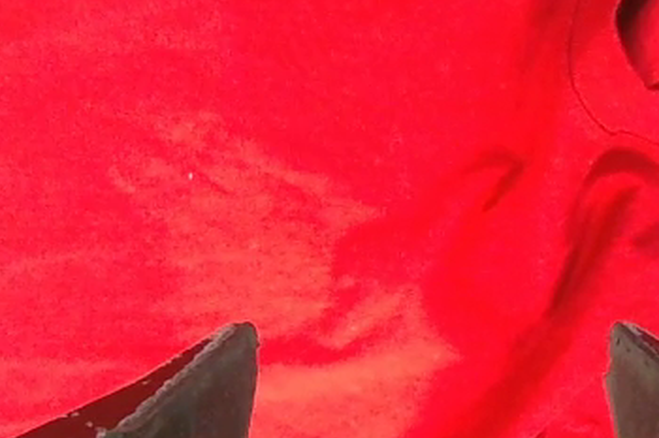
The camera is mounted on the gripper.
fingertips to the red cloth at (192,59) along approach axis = 15cm.
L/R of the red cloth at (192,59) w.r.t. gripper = Left.
